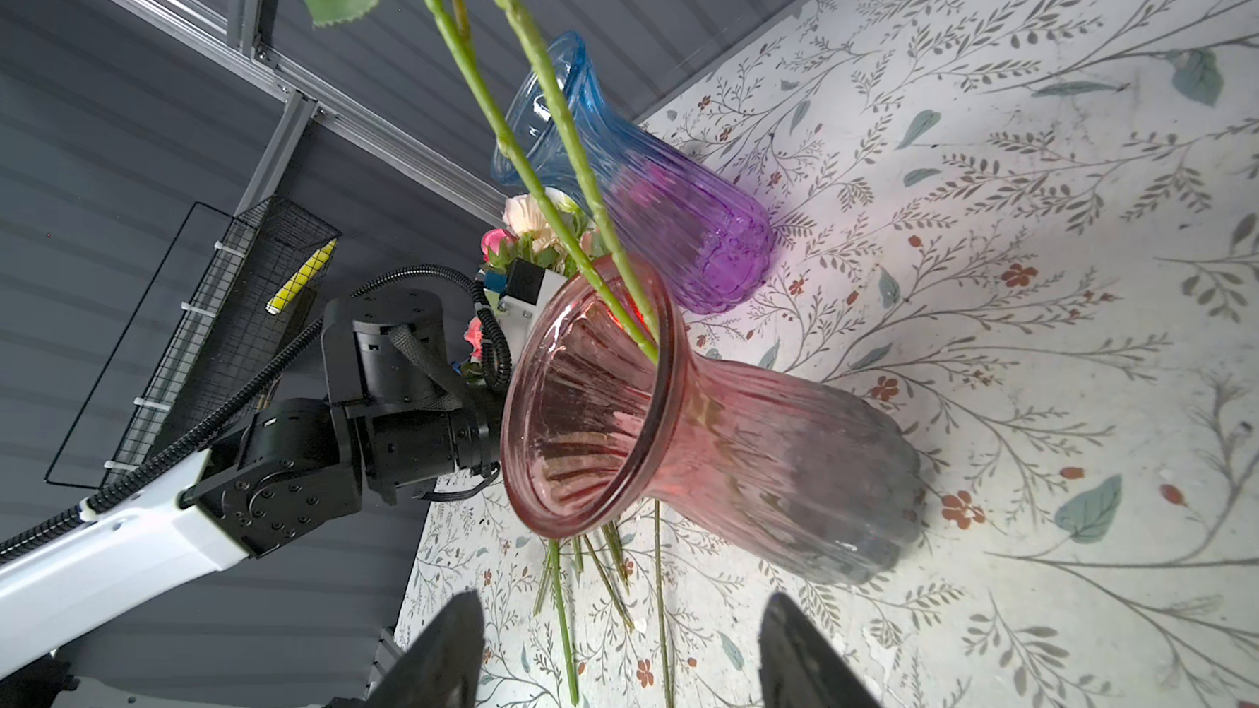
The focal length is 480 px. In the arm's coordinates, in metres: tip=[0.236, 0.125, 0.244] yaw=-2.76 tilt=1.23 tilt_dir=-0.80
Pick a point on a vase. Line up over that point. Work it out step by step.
Vase: at (774, 460)
Spot straight below the gripper: (972, 656)
Offset right in the image ≈ -0.015 m
Offset up in the image ≈ 0.063 m
Image right, in the arm's axes = (cos(yaw), sin(yaw)) = (cos(-2.76), sin(-2.76)) = (-0.928, -0.372)
Image up, in the arm's axes = (-sin(yaw), cos(yaw)) = (0.372, -0.928)
Move = offset right × image right + offset up × image up = -0.015 × (-0.928, -0.372) + 0.063 × (0.372, -0.928) = (0.037, -0.053) m
Goal = tip + move = (0.236, 0.125) + (0.037, -0.053) = (0.273, 0.072) m
Length of the move = √(0.037² + (-0.053)²) = 0.065 m
Lined up already (within 0.02 m)? 0.065 ≥ 0.02, so no
